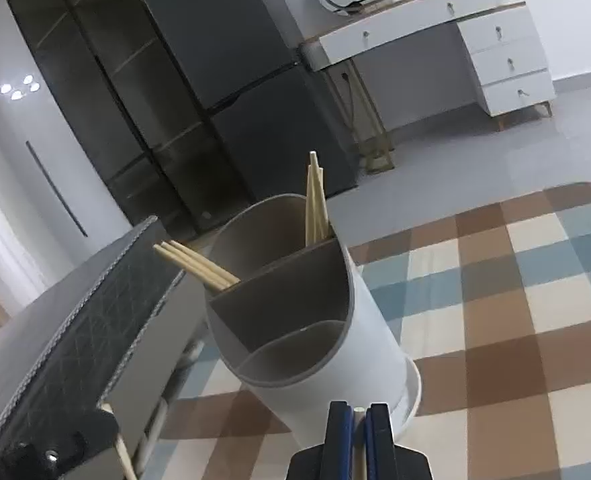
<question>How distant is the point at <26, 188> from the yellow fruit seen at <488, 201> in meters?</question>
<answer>Not in frame</answer>
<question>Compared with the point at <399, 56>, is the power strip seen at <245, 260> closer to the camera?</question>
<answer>Power strip not found</answer>
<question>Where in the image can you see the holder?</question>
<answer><322, 326></answer>
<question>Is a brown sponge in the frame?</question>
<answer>No</answer>
